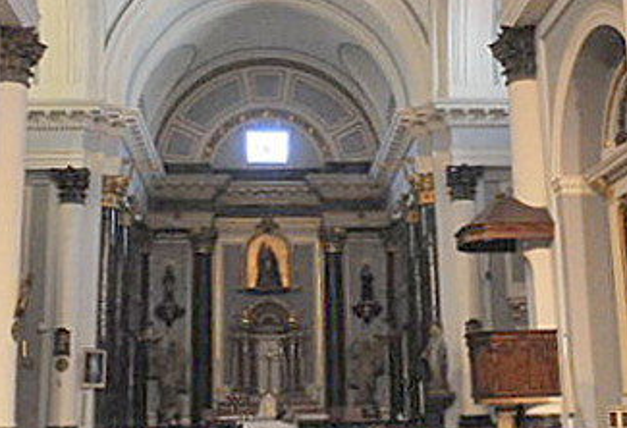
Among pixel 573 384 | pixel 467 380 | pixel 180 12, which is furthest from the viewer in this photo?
pixel 180 12

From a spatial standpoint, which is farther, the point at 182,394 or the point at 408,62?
the point at 182,394

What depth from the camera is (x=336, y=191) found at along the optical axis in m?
25.8

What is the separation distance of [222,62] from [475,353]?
1701 cm

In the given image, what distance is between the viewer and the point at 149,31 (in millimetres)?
18680

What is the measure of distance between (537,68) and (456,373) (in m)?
7.26

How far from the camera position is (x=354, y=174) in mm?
26144

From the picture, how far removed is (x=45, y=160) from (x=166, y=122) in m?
9.36

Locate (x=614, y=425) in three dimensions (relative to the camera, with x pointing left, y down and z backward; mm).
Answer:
(-2864, 2011, -9611)

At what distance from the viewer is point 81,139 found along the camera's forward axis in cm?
1688

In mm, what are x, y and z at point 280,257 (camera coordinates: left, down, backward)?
(859, 1122, -25678)

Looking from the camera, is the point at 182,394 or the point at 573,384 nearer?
the point at 573,384

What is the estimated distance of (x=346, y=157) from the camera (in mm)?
26437

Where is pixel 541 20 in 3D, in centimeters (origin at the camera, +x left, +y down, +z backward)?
(-249, -212, -1088)

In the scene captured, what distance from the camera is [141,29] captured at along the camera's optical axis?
18.3 m

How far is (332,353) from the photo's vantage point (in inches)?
975

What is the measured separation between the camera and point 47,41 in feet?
55.5

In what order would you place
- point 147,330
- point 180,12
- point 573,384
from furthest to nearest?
point 147,330
point 180,12
point 573,384

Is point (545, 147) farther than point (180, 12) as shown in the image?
No

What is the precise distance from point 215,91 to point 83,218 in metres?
10.1

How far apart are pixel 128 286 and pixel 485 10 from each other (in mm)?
9463

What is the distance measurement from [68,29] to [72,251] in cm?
390

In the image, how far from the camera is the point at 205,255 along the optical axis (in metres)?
25.1
